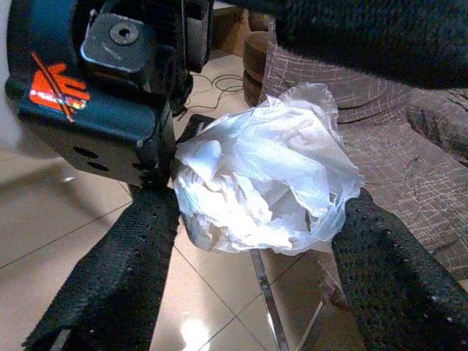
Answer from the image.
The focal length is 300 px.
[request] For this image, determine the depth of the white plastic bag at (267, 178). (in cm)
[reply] 8.7
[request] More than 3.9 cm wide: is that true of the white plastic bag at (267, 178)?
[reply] Yes
